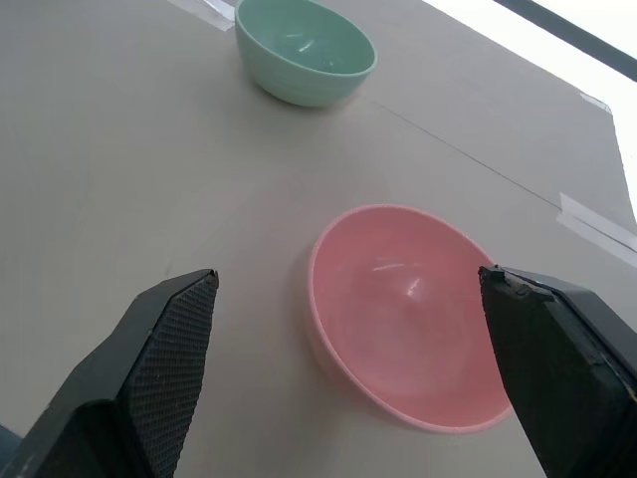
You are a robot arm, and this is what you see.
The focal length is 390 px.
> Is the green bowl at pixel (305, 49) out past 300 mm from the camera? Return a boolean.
True
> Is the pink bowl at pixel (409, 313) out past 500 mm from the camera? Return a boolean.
False
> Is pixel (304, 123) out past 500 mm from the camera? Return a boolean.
False
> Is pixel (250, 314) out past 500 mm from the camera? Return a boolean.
False
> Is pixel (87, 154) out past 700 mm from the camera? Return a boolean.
False
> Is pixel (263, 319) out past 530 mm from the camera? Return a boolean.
False
